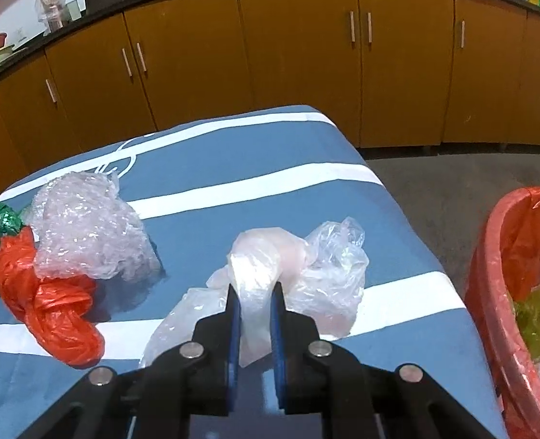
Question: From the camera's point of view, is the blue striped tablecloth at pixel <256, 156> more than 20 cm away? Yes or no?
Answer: yes

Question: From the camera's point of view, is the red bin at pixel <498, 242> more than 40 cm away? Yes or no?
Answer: no

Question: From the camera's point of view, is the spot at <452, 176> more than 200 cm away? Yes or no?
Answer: no

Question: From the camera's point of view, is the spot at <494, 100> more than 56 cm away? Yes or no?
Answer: yes

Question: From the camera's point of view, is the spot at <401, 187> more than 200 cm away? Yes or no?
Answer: no

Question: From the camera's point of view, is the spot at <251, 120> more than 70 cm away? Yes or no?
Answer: no

